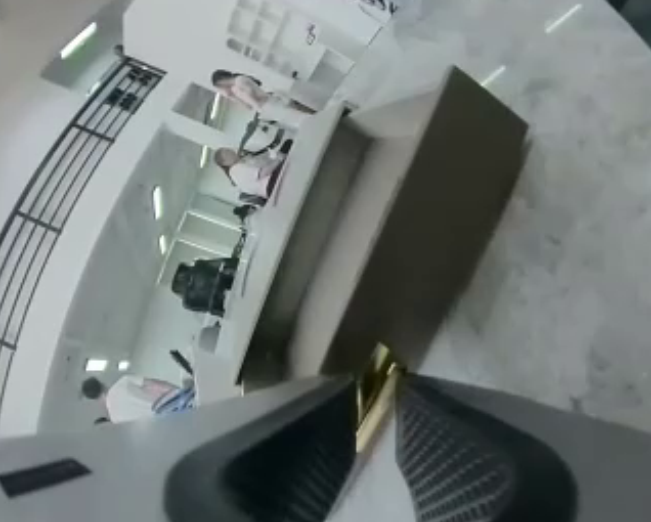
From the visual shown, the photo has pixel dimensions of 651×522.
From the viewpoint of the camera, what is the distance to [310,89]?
371.7 centimetres

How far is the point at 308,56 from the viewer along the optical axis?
11.927 ft

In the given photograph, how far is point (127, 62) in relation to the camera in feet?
14.126

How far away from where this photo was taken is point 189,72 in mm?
4174

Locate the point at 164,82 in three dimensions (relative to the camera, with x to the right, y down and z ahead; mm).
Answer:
(-2675, -2742, 4266)

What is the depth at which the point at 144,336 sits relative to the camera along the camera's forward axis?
6.296m

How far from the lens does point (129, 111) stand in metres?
4.435

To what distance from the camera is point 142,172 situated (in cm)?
436.1

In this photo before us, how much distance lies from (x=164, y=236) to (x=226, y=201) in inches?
59.90

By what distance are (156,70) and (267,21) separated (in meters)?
2.483

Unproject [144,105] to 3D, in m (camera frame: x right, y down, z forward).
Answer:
(-2.819, -2.243, 4.064)

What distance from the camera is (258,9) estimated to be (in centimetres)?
312.4

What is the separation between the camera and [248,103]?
302.0cm

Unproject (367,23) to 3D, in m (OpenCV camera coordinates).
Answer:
(0.423, -2.933, 3.112)
